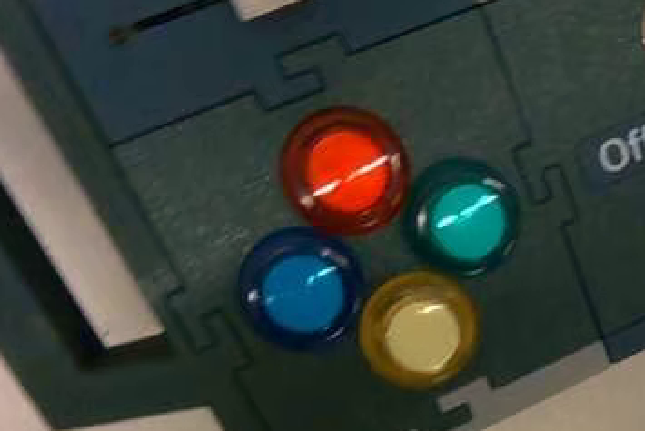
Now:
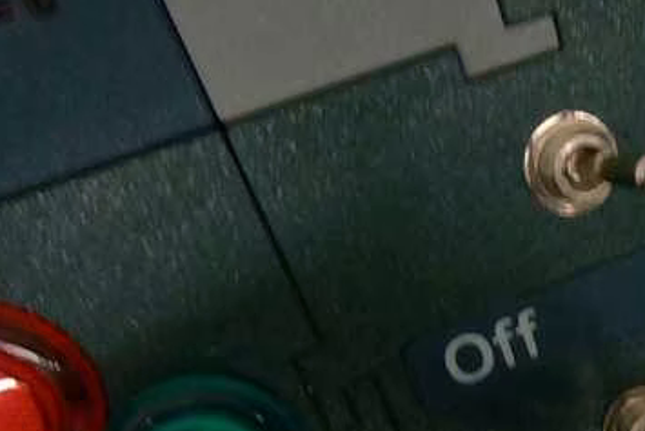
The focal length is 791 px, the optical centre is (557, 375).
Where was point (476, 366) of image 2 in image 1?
[618, 160]
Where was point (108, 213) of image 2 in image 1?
[420, 56]
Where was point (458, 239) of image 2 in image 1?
[607, 76]
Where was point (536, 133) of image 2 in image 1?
out of view
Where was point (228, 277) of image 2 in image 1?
[480, 96]
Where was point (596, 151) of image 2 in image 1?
out of view
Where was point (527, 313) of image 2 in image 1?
out of view
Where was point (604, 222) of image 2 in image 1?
out of view
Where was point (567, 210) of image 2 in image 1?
out of view
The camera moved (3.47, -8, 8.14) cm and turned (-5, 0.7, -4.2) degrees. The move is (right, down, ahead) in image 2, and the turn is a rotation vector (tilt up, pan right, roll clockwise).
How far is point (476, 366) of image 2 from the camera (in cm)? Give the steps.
Match in image 1: (618, 160)
Lens distortion: small
With the camera's turn undone = (618, 160) rotated by (5, -0.7, 4.2) degrees = (628, 89)
Disparity in y = 89 − 366 = -277 px
Pixels from centre = 89 − 375 = -286 px
Depth = (focal length × move down − pixels from centre × move ahead) ÷ disparity = (791 × (-8) − (-286) × 8.14) ÷ (-277) = (-6328 − (-2328.04)) ÷ (-277) = -3999.96 ÷ (-277) = 14.4 cm
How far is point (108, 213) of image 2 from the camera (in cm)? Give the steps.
Match in image 1: (420, 56)
Lens distortion: small
With the camera's turn undone = (420, 56) rotated by (5, -0.7, 4.2) degrees = (432, -38)
Disparity in x = 432 − 108 = 324 px
Pixels from centre = 432 − 557 = -125 px
Depth = (focal length × move right − pixels from centre × move ahead) ÷ disparity = (791 × 3.47 − (-125) × 8.14) ÷ 324 = (2744.77 − (-1017.5)) ÷ 324 = 3762.27 ÷ 324 = 11.6 cm
